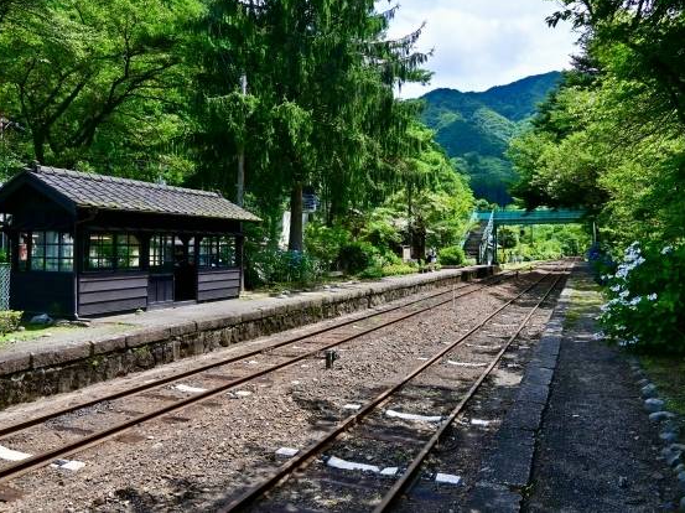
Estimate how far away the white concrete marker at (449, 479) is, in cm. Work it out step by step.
Edges: (434, 476), (460, 480)
True size across the line of sight ~ 23.7 cm
Size in the image = sqrt((460 - 434)**2 + (480 - 476)**2) = 26 px
Focal length ~ 570 px
Depth = focal length * true size / size in the image = 570 * 23.7 / 26 = 519.6 cm
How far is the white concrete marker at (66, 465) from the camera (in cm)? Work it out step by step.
Edges: (51, 464), (85, 466)
True size across the line of sight ~ 32.6 cm
Size in the image = sqrt((85 - 51)**2 + (466 - 464)**2) = 34 px
Depth = focal length * true size / size in the image = 570 * 32.6 / 34 = 546.5 cm
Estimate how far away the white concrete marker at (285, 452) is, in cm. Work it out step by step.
Edges: (274, 451), (297, 453)
True size across the line of sight ~ 23.6 cm
Size in the image = sqrt((297 - 274)**2 + (453 - 451)**2) = 23 px
Depth = focal length * true size / size in the image = 570 * 23.6 / 23 = 584.9 cm
